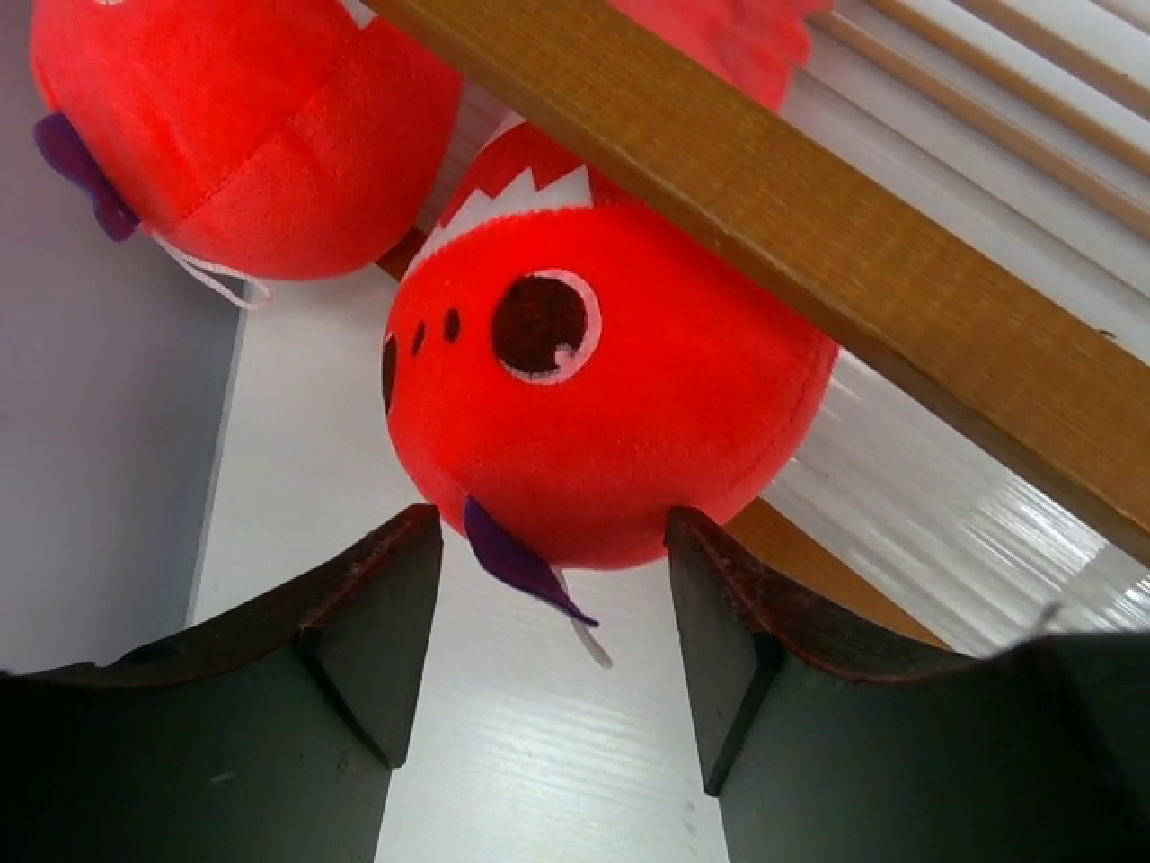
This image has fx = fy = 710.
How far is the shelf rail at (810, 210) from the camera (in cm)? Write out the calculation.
Actual size ~ 2.0 cm
Endpoints: (760, 281), (844, 164)
Size in the image = sqrt((844 - 760)**2 + (281 - 164)**2) = 144 px
Distance from the camera = focal length * actual size / size in the image = 710 * 2.0 / 144 = 9.9 cm
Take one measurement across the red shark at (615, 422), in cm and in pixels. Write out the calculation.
Actual size ~ 9.5 cm
Endpoints: (404, 272), (739, 511)
Size in the image = sqrt((739 - 404)**2 + (511 - 272)**2) = 412 px
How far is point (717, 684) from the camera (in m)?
0.100
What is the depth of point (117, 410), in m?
0.270
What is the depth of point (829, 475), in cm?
23.9
